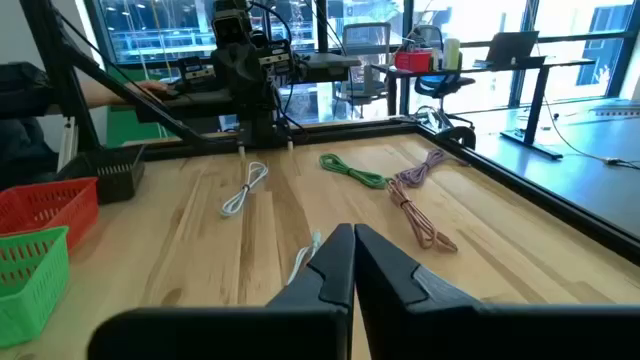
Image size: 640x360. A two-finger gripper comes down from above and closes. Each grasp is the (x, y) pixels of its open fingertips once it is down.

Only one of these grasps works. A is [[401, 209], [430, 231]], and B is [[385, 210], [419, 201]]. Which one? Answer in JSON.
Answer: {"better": "B", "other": "too_narrow"}

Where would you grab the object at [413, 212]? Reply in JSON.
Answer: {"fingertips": [[392, 222], [437, 216]]}

